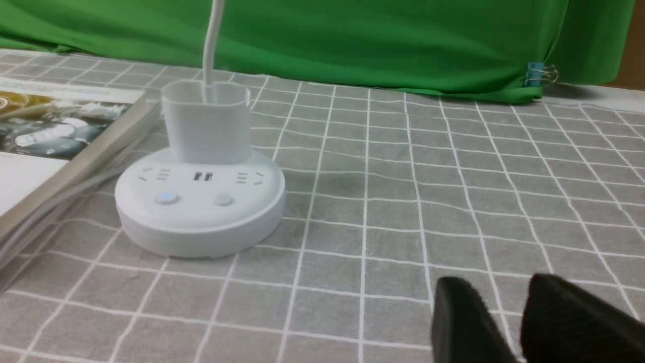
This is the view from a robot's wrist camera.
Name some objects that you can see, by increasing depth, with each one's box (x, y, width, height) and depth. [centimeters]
- white round electronic device: [115, 148, 170, 110], 34.5 cm
- magazine: [0, 77, 159, 167], 40.3 cm
- green cloth: [0, 0, 570, 103], 64.4 cm
- blue binder clip: [524, 62, 34, 25], 65.0 cm
- green cloth: [547, 0, 88, 84], 66.6 cm

